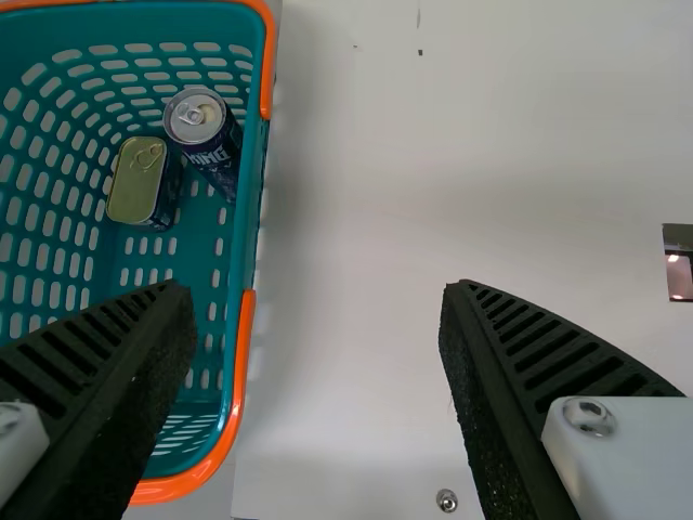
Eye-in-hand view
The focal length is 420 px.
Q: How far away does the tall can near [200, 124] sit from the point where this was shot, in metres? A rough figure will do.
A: approx. 0.35 metres
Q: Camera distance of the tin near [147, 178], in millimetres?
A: approx. 457 millimetres
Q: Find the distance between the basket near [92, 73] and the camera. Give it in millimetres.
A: approx. 419 millimetres
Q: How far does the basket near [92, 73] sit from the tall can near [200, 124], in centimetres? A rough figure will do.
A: approx. 16 centimetres
